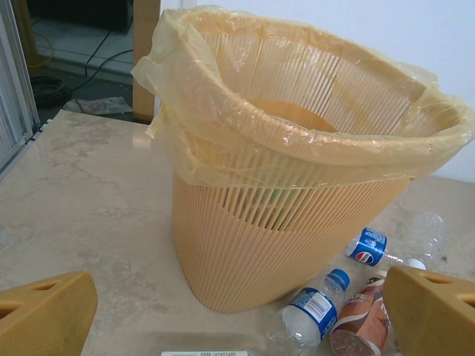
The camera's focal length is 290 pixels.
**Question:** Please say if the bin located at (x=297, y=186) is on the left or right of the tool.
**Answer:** right

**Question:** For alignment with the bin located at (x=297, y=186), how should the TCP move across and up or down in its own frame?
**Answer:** right 0.041 m and down 0.022 m

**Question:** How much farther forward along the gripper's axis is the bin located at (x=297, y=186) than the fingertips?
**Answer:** about 0.106 m

